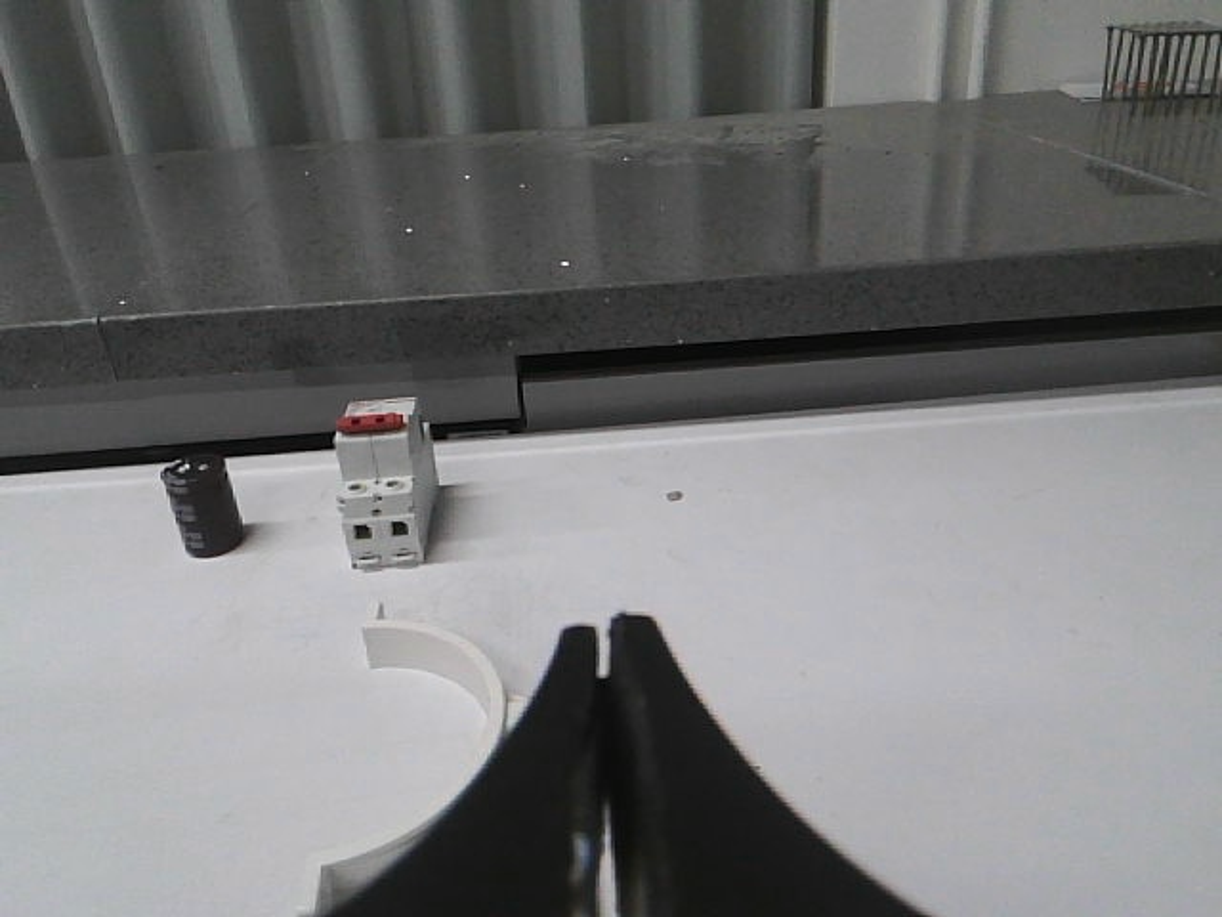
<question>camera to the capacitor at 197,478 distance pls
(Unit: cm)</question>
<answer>Around 47.2cm.</answer>
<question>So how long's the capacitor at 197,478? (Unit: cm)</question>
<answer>Around 5.2cm.</answer>
